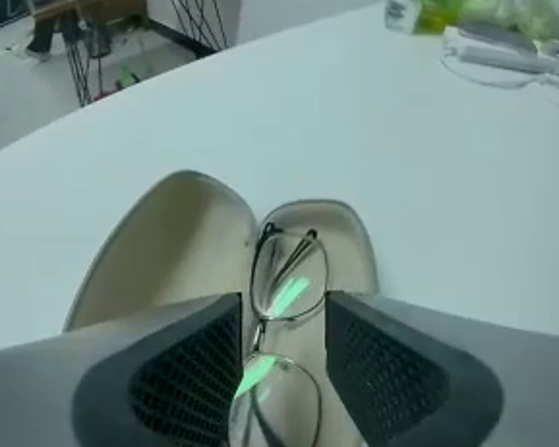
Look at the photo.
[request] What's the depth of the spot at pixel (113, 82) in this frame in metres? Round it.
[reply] 1.72 m, roughly.
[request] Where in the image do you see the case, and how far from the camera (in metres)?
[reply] (147, 262), 0.17 m
